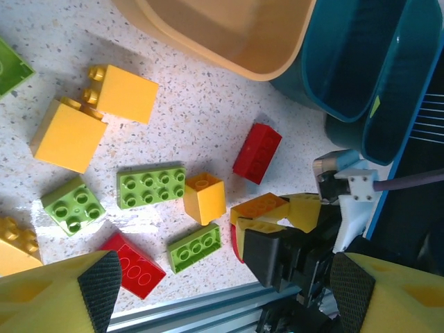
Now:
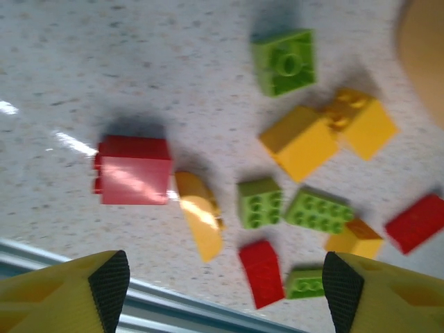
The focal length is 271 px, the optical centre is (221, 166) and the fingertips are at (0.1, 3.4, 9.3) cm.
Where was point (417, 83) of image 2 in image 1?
[162, 36]
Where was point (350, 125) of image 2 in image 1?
[100, 98]
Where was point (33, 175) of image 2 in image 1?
out of view
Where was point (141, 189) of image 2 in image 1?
out of view
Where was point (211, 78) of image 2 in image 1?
out of view
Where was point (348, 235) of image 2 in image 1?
[192, 192]
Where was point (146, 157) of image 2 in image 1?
out of view
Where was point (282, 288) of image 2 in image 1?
[159, 268]
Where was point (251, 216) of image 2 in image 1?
[67, 221]
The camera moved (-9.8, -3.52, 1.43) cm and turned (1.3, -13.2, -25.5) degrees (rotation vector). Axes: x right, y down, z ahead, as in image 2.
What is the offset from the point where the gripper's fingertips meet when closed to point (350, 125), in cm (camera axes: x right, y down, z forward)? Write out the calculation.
In image 1: (100, 98)
Lens distortion: small
Corrected for the turn = (100, 98) rotated by (-1.3, 13.2, 25.5) degrees = (204, 79)
Parallax in x = 204 - 350 = -146 px
Pixels from centre = 204 - 221 = -17 px
Depth = (focal length × move right - pixels from centre × move ahead) / parallax = (271 × (-9.8) - (-17) × 1.43) / (-146) = (-2655.8 - (-24.31)) / (-146) = -2631.49 / (-146) = 18.0 cm
Right of the camera = (x - centre x) × depth / focal length = (350 - 221) × 18.0 / 271 = 8.6 cm
Down from the camera = (y - centre y) × depth / focal length = (125 - 166) × 18.0 / 271 = -2.7 cm
Offset = (right, down, depth) - fingertips = (8.6, -2.7, 18.0) - (0.1, 3.4, 9.3) = (8.5, -6.1, 8.7) cm
Between the fingers? no
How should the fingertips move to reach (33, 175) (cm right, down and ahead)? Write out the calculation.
In image 1: out of view, so can't triangulate
Depth by eye ≈ 16.8 cm
Right of the camera ≈ -11.8 cm
Down from the camera ≈ 0.6 cm
Offset = (right, down, depth) - fingertips = (-11.8, 0.6, 16.8) - (0.1, 3.4, 9.3) = (-11.9, -2.8, 7.5) cm
Between the fingers? no
